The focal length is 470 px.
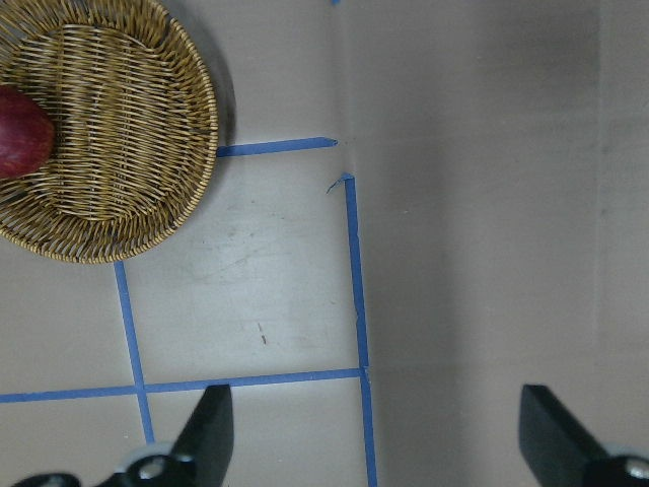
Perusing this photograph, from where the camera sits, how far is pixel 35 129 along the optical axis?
39.5 cm

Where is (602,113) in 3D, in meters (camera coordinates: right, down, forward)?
(0.258, -0.122, 0.440)

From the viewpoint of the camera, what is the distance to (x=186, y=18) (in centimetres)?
42.9

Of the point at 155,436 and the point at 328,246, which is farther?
the point at 155,436

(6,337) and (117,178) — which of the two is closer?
(117,178)

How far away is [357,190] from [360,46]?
0.434 feet

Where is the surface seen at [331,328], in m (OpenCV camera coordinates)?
(0.002, 0.088, 0.480)

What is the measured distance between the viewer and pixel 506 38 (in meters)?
0.429

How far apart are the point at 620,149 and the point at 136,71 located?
1.510 ft

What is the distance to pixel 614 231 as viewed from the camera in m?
0.459

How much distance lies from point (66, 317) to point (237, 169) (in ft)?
0.771

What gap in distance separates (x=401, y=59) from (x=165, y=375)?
15.53 inches

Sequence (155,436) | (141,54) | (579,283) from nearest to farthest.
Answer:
(141,54), (579,283), (155,436)

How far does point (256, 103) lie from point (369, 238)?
16.9cm

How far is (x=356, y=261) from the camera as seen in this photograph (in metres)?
0.467

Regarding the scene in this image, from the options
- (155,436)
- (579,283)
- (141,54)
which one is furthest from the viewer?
(155,436)

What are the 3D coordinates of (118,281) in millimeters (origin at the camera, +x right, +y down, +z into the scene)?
(-213, 39, 473)

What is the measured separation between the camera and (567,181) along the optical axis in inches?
17.76

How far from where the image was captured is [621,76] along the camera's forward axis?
0.434 metres

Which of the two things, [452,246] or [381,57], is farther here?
[452,246]

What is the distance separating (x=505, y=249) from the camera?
0.464 meters

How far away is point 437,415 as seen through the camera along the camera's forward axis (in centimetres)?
49.6

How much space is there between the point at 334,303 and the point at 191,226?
16.2cm
